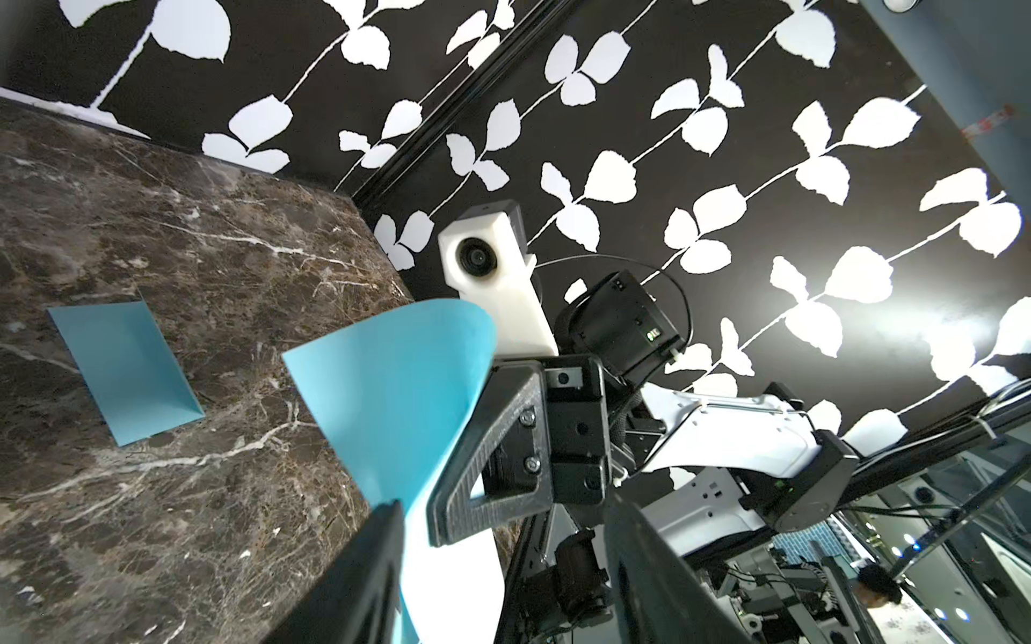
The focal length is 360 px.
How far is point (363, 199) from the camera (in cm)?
86.0
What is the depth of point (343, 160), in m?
0.740
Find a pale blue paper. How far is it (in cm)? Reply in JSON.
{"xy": [113, 336], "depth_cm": 30.3}
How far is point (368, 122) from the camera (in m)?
0.698
